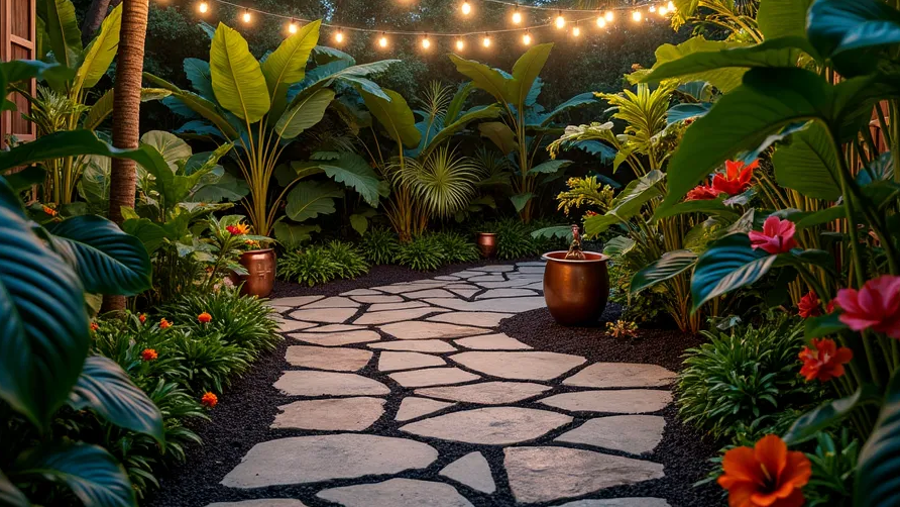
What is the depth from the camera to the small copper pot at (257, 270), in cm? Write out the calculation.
Opposite edges: (259, 249), (259, 298)
Actual span across the line of sight ≈ 36.8 cm
Apparent span = 298 − 249 = 49 px
Focal length ≈ 690 px
Depth = focal length × actual span ÷ apparent span = 690 × 36.8 ÷ 49 = 518.2 cm
